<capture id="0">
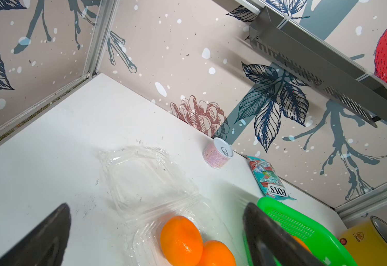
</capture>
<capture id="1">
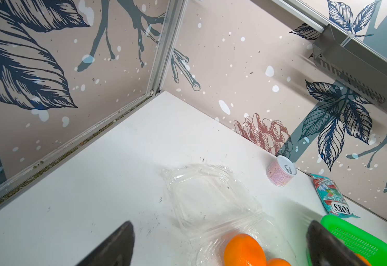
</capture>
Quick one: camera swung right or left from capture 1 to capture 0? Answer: right
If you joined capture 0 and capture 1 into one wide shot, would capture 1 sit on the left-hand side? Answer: yes
